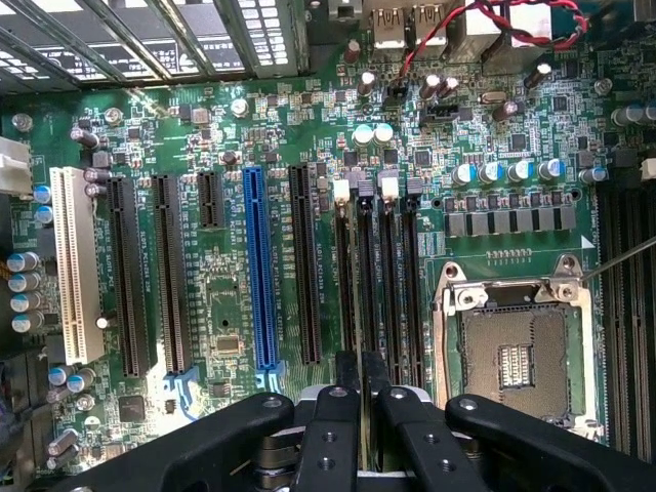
Is the CPU socket at <518, 343> less than 100 millimetres out from the lens? (Y/N)
Answer:
N.
Compute the depth of the spot at <357, 313> in camera coordinates.
Answer:
Approximately 188 millimetres.
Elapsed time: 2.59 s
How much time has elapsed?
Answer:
The elapsed time is 2.59 s.
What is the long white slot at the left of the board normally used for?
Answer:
Plugging in an expansion card
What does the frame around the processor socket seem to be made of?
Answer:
Shiny metal
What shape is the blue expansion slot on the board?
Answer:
It is a long, narrow rectangle.
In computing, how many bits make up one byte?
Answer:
Eight bits
